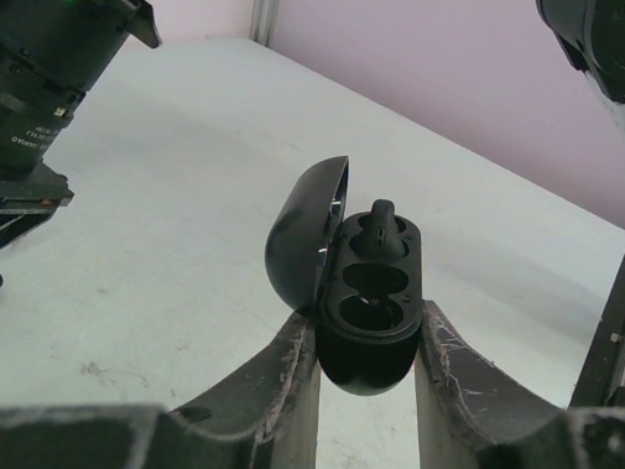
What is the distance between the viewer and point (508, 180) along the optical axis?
720mm

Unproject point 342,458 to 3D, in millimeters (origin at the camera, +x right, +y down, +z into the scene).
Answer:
(19, 138, 324)

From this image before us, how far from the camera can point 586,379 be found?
0.431 m

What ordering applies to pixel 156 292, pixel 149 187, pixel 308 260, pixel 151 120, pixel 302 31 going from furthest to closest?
1. pixel 302 31
2. pixel 151 120
3. pixel 149 187
4. pixel 156 292
5. pixel 308 260

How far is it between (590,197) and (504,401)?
2.486ft

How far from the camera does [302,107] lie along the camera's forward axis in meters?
0.755

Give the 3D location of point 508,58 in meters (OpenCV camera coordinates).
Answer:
(0.278, -0.251, 0.732)

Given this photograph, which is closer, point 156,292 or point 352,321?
point 352,321

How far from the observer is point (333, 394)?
0.363 metres

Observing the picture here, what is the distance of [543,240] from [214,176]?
38.0cm

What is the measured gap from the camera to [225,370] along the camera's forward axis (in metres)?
0.364

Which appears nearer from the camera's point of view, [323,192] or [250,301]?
[323,192]

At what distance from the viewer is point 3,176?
0.296 m

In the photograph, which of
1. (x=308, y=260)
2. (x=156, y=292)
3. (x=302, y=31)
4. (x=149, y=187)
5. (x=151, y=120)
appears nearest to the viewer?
(x=308, y=260)

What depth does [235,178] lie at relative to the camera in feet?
1.854

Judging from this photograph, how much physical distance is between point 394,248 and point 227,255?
338 millimetres

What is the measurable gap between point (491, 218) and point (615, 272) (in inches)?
6.20

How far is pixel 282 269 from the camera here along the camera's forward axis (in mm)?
119

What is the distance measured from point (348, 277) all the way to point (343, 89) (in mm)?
764

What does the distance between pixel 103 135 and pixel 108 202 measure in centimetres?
12.4

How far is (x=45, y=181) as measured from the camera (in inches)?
13.02

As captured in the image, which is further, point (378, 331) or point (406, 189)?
point (406, 189)

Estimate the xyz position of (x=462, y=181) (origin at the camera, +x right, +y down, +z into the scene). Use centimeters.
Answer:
(19.7, -7.0, 68.1)
